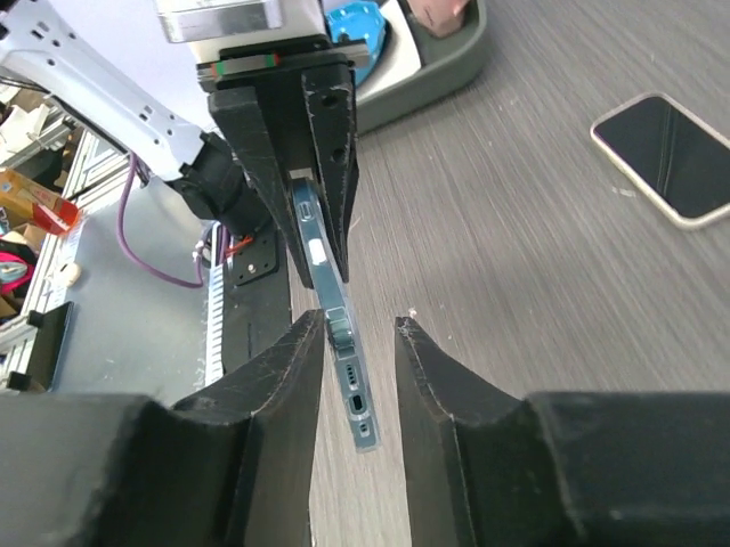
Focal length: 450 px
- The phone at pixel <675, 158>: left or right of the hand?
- Right
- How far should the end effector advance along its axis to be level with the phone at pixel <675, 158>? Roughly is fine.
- 26 centimeters
